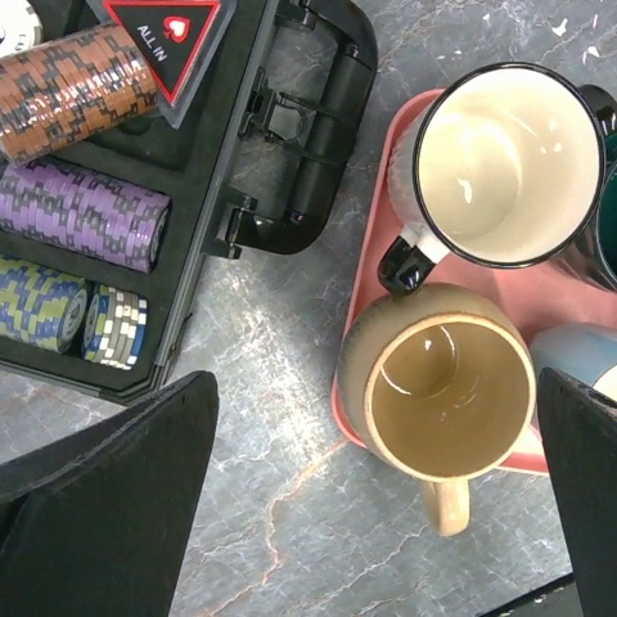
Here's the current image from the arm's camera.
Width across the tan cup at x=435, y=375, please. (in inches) 3.5 inches
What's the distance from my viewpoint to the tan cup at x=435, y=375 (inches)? 13.4 inches
